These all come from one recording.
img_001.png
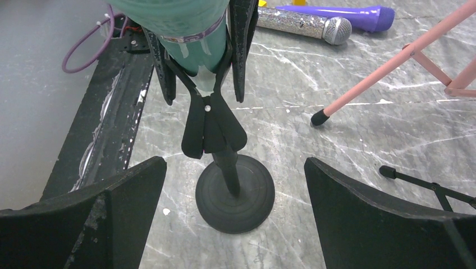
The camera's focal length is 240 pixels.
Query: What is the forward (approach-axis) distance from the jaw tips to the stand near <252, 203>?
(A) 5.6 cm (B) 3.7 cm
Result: (A) 5.6 cm
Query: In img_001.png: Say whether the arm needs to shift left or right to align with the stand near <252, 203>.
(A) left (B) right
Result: (B) right
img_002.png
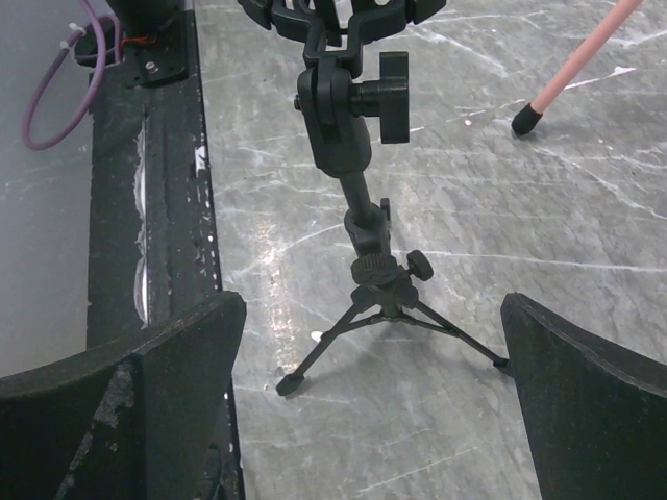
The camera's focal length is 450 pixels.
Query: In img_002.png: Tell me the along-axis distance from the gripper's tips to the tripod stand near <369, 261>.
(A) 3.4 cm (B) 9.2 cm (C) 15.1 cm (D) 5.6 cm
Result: (D) 5.6 cm
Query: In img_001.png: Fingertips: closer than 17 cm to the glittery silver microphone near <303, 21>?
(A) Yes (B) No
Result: (B) No
